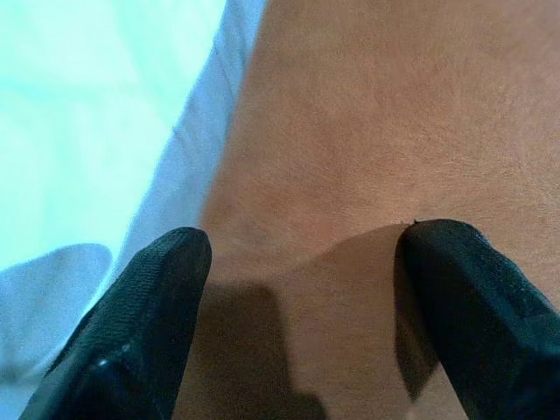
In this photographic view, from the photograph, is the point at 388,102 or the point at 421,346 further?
the point at 388,102

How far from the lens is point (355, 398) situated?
9.0 cm

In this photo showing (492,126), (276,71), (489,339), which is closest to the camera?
(489,339)

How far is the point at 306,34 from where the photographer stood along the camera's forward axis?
0.455 ft

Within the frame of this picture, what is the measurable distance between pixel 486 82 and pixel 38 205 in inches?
5.91

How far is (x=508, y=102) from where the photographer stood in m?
0.109

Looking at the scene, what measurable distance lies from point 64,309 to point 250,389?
0.063 metres

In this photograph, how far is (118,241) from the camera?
0.124 m

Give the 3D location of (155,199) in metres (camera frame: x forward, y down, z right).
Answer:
(0.129, -0.004, -0.047)

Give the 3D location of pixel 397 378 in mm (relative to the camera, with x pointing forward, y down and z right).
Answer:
(89, 43, 29)

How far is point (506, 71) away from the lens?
112 millimetres

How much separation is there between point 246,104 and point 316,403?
105mm

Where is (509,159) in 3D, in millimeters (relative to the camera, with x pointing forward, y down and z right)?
(105, -15, 67)

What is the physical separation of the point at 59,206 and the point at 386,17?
13.2cm

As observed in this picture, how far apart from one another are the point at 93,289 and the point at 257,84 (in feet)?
0.313

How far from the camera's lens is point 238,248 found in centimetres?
11.1

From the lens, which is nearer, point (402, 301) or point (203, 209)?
point (402, 301)

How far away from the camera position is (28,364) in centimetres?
10.0

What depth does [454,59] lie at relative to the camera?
0.381ft

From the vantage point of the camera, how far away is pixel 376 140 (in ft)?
0.371

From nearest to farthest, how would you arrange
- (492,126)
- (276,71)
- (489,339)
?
1. (489,339)
2. (492,126)
3. (276,71)

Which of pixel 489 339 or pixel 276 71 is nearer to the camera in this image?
pixel 489 339

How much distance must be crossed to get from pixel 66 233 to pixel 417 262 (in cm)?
11.0
